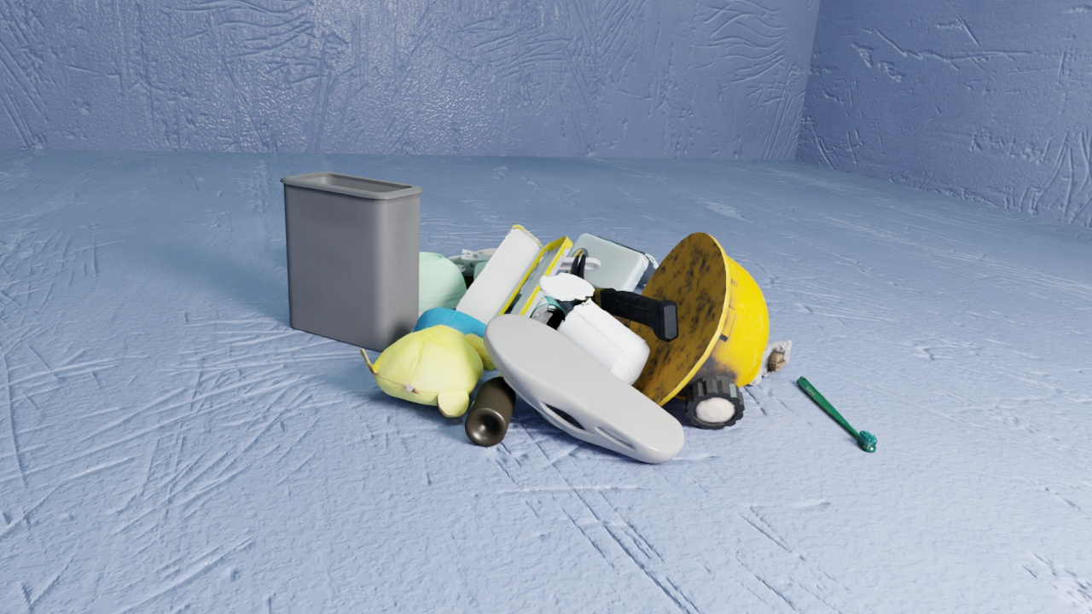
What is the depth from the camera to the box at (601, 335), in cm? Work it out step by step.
Opposite edges: (542, 277), (640, 375)
True size parallel to the image plane ≈ 17.1 cm
Size in the image = √((640 − 542)² + (375 − 277)²) = 139 px
Focal length ≈ 780 px
Distance from the camera = focal length × true size / size in the image = 780 × 17.1 / 139 = 96.0 cm
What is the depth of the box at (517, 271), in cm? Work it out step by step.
Opposite edges: (456, 309), (569, 239)
True size parallel to the image plane ≈ 20.4 cm
Size in the image = √((569 − 456)² + (309 − 239)²) = 133 px
Distance from the camera = focal length × true size / size in the image = 780 × 20.4 / 133 = 119.6 cm
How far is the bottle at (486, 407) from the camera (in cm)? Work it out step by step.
Opposite edges: (501, 377), (477, 445)
True size parallel to the image plane ≈ 8.5 cm
Size in the image = √((501 − 477)² + (445 − 377)²) = 72 px
Distance from the camera = focal length × true size / size in the image = 780 × 8.5 / 72 = 92.1 cm
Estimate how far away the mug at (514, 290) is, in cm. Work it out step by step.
Opposite edges: (471, 277), (532, 277)
True size parallel to the image plane ≈ 10.2 cm
Size in the image = 532 − 471 = 61 px
Distance from the camera = focal length × true size / size in the image = 780 × 10.2 / 61 = 130.4 cm
